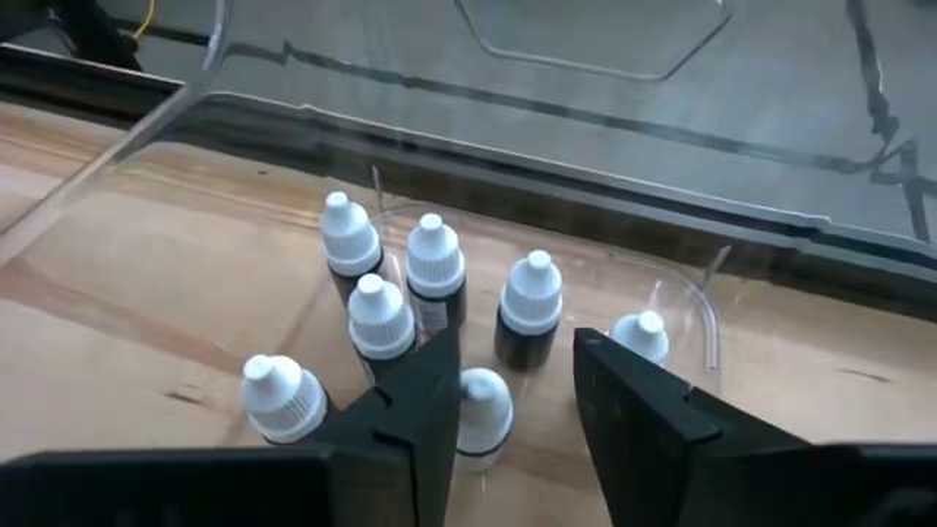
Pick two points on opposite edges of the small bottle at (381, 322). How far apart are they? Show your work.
Actual size ~ 1.8 cm
Opposite edges: (350, 337), (410, 310)
Size in pixels = sqrt((410 - 350)**2 + (337 - 310)**2) = 66 px
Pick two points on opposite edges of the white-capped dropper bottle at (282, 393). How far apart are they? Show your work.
Actual size ~ 1.7 cm
Opposite edges: (250, 420), (309, 372)
Size in pixels = sqrt((309 - 250)**2 + (420 - 372)**2) = 76 px
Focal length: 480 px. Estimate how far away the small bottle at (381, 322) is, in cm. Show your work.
Depth = focal length * actual size / size in pixels = 480 * 1.8 / 66 = 13.1 cm
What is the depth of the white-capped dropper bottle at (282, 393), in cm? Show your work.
Depth = focal length * actual size / size in pixels = 480 * 1.7 / 76 = 10.7 cm
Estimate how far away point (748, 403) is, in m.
0.156
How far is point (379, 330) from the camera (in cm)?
12.3
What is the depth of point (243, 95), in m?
0.230
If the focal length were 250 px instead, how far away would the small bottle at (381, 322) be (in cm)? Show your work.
Depth = focal length * actual size / size in pixels = 250 * 1.8 / 66 = 6.8 cm
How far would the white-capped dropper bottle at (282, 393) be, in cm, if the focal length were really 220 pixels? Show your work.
Depth = focal length * actual size / size in pixels = 220 * 1.7 / 76 = 4.9 cm
